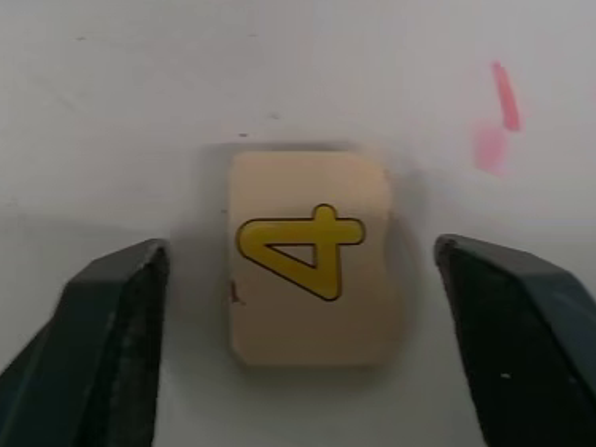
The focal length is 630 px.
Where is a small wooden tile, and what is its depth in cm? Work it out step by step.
Position in the image: (312, 293)
Opposite edges: (315, 151), (315, 365)
Apparent size = 365 - 151 = 214 px
True size ≈ 3.6 cm
Distance from the camera = focal length × true size / apparent size = 630 × 3.6 / 214 = 10.6 cm
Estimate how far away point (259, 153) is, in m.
0.11
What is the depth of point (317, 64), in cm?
11.7
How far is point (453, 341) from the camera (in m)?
0.10
